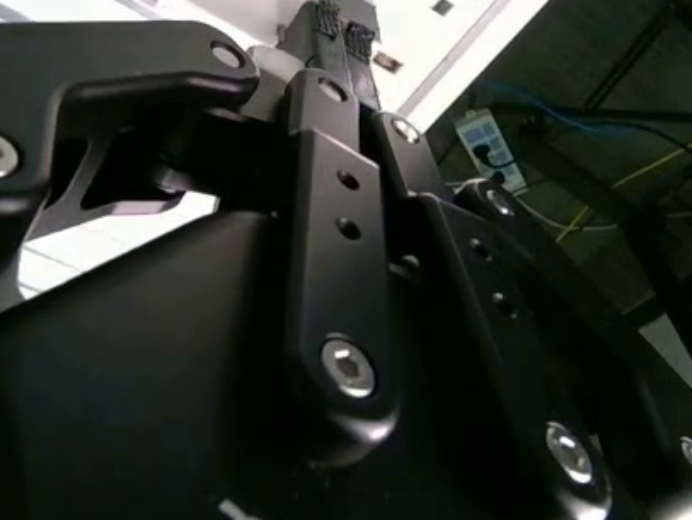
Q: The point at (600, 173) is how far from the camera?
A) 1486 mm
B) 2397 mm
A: A
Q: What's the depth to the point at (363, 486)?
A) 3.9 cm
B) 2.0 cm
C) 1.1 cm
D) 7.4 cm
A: D
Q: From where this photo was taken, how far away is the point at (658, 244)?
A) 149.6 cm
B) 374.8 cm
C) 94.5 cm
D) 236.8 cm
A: A
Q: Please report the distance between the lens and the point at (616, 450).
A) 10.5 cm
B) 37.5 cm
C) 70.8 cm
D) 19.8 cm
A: A
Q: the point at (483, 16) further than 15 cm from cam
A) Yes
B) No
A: A
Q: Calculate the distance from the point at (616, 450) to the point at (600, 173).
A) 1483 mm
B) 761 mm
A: A
